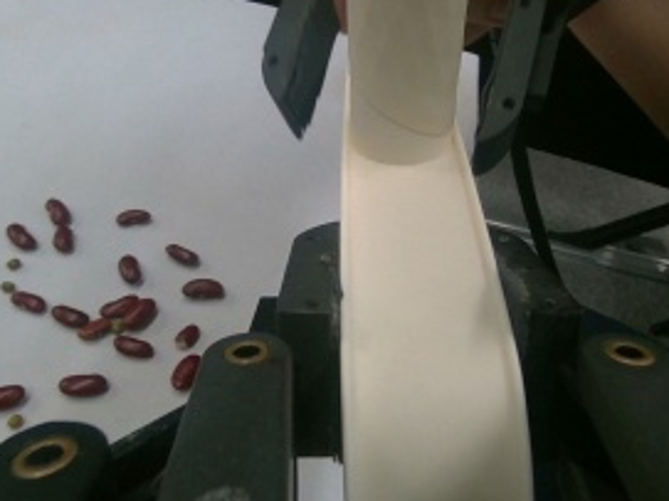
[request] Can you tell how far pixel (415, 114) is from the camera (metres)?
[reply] Maybe 0.101 metres.
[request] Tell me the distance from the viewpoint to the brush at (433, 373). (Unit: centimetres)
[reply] The brush at (433, 373) sits about 7.5 centimetres away.
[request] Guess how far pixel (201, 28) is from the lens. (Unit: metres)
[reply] 0.426 metres.
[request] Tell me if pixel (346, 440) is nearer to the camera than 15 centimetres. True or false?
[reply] True.
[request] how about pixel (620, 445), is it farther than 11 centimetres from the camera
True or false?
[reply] False.
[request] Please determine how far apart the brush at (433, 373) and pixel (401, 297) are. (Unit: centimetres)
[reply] Roughly 1.4 centimetres in a straight line.
